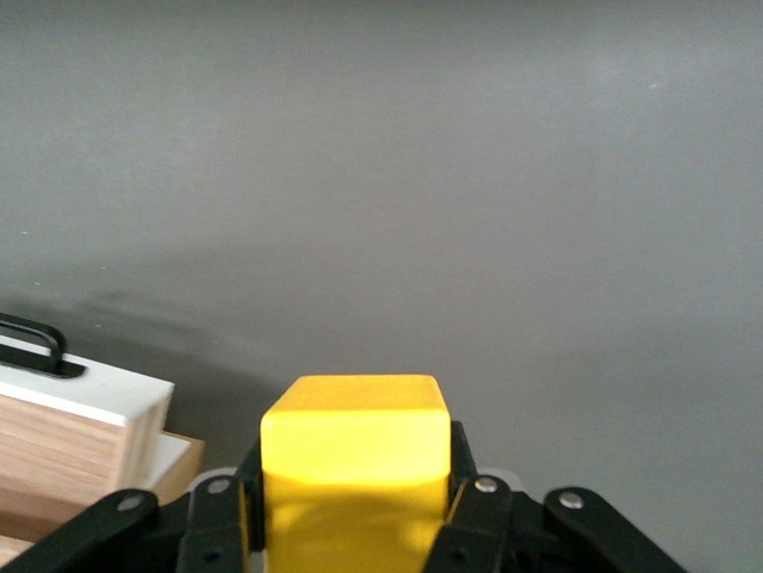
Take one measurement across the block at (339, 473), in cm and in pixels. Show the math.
Physical span ≈ 4.8 cm
Opposite edges: (264, 473), (448, 473)
Apparent span = 448 - 264 = 184 px
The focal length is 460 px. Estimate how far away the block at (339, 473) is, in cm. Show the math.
Depth = focal length × physical span / apparent span = 460 × 4.8 / 184 = 12.0 cm
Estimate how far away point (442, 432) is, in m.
0.118
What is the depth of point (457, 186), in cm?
50.9
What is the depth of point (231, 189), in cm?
50.8
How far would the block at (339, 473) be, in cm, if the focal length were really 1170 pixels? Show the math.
Depth = focal length × physical span / apparent span = 1170 × 4.8 / 184 = 30.5 cm
